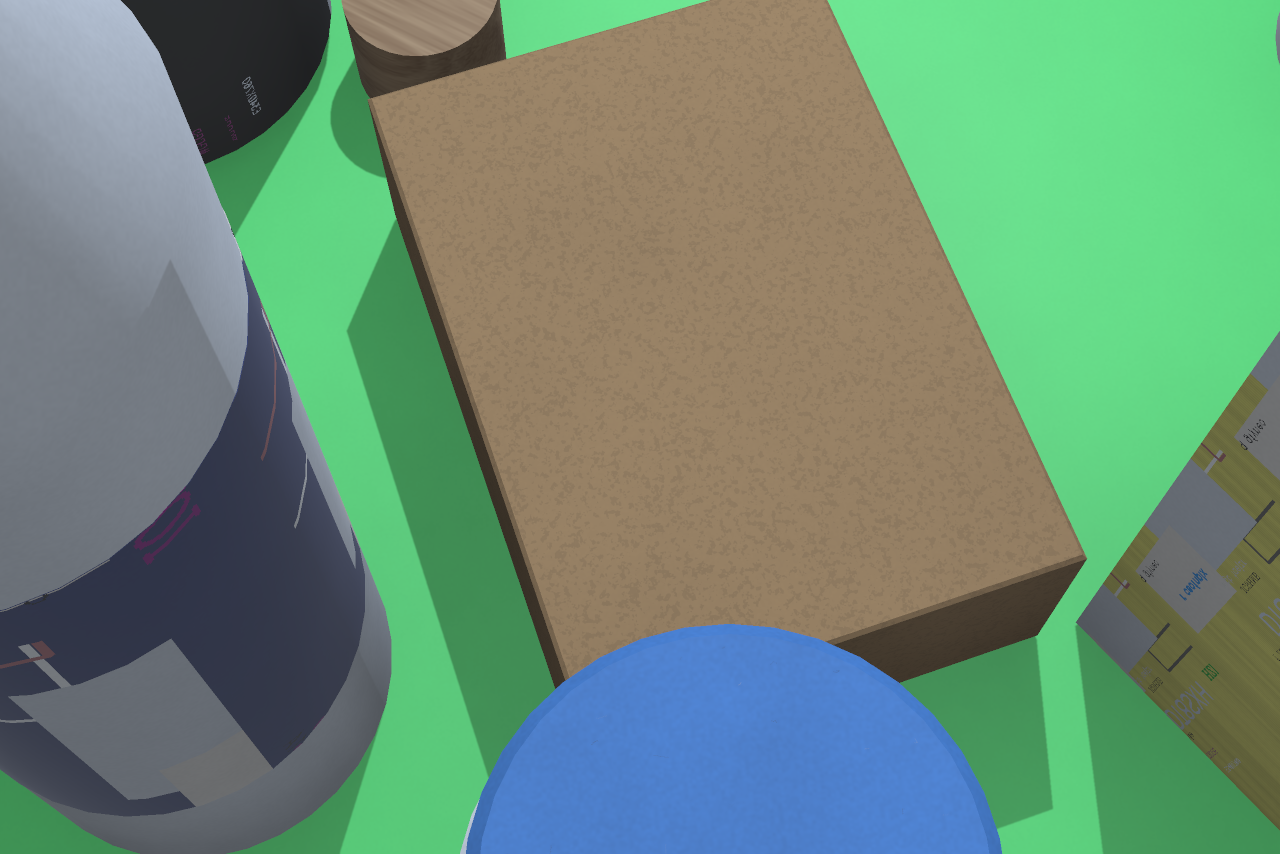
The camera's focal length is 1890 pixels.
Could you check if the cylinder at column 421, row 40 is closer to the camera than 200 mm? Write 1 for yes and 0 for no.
0
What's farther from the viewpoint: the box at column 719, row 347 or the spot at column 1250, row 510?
The box at column 719, row 347.
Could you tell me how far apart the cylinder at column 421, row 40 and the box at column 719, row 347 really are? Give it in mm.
105 mm.
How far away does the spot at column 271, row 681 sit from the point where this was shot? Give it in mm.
299 mm.
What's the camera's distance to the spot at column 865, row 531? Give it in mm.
337 mm.
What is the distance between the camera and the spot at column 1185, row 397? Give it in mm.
400 mm.
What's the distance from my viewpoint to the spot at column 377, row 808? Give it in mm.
366 mm.
